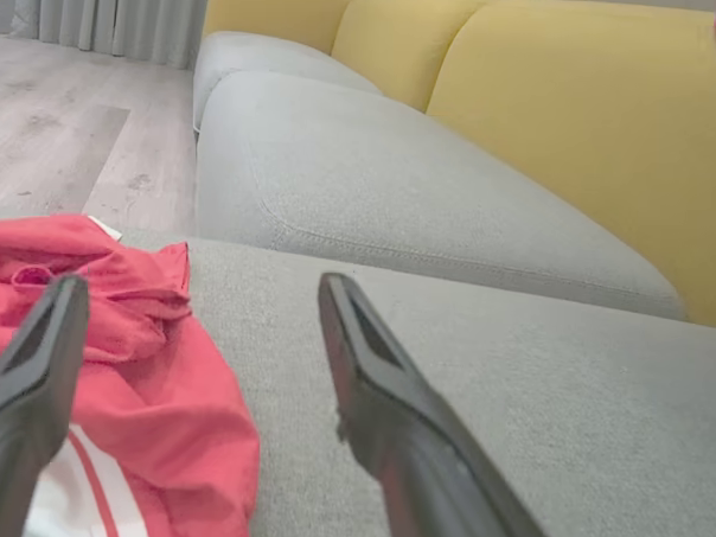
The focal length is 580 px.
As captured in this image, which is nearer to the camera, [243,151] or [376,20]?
[243,151]

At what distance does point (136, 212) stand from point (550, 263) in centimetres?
94.0

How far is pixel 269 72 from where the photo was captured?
1531 mm

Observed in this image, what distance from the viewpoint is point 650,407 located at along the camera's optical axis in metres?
0.39

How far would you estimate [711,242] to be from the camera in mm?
858

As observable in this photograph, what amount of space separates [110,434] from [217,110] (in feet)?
3.81

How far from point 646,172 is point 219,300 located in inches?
31.96

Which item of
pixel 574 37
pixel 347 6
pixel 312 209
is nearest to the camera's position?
pixel 312 209

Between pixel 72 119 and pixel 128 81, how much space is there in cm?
92.9

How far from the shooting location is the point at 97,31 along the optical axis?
3.19 meters

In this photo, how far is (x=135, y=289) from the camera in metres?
0.23

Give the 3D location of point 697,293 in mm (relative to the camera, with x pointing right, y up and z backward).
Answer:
(420, -30, -859)

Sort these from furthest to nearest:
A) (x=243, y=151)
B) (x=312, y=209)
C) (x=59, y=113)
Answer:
(x=59, y=113), (x=243, y=151), (x=312, y=209)

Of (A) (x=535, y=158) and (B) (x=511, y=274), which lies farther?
(A) (x=535, y=158)

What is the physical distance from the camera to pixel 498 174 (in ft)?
3.44

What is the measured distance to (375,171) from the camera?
81.2 cm

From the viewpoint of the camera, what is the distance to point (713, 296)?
842 mm

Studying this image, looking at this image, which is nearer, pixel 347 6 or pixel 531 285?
pixel 531 285

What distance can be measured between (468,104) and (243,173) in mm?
873

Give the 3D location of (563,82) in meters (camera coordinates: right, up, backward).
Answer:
(0.373, 0.349, -1.197)

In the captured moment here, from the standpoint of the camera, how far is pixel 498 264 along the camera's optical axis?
2.351 ft

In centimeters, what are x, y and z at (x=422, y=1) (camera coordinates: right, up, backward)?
(19.7, 83.6, -189.4)

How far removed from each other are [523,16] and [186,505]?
1454 millimetres
